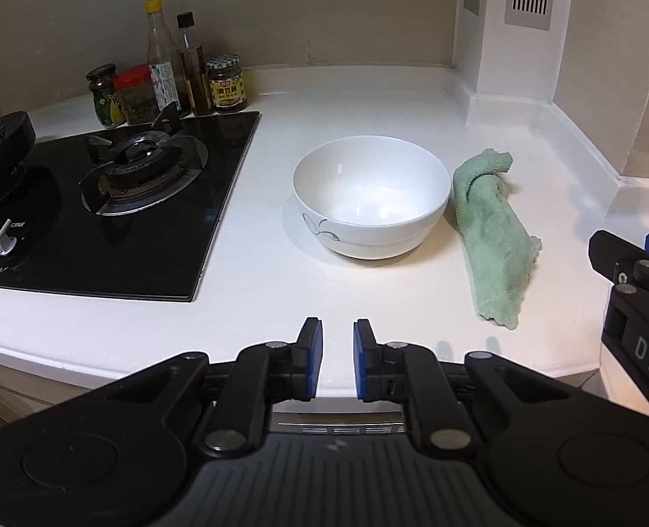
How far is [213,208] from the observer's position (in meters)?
0.442

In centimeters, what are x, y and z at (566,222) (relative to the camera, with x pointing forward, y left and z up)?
(40.1, -29.7, 4.7)

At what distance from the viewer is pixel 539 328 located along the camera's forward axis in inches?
12.10

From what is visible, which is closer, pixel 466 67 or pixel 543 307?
pixel 543 307

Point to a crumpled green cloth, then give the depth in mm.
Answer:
(495, 232), 344 mm

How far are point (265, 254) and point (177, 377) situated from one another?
31.4cm

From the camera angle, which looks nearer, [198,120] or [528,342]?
[528,342]

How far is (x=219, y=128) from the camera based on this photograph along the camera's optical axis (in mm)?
587

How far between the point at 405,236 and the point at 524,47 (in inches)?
16.33

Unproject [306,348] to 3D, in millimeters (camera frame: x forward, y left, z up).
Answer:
(110, 5, -25)

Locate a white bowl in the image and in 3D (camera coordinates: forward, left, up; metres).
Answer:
(371, 195), at (0.424, -0.053, 0.077)

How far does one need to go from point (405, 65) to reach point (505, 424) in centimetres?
71.0

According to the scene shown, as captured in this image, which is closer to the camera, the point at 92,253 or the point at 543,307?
the point at 543,307

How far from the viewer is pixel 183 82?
600 mm

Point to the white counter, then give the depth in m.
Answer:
[288,293], 0.356 m

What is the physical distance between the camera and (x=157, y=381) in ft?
0.267

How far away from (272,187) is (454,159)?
0.837 ft

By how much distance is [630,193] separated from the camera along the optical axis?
0.368 metres

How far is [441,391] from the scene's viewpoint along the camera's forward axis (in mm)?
76

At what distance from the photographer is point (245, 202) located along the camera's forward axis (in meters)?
0.456

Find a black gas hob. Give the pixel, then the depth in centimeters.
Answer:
[98,206], 43.8 centimeters
